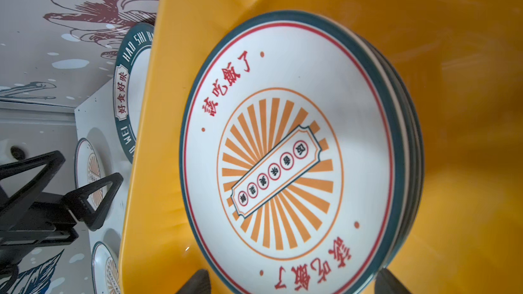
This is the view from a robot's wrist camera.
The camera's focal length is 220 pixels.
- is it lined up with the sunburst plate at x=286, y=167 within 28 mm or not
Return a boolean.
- true
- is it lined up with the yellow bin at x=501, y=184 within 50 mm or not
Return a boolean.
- false
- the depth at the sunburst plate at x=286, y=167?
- Depth: 142 mm.
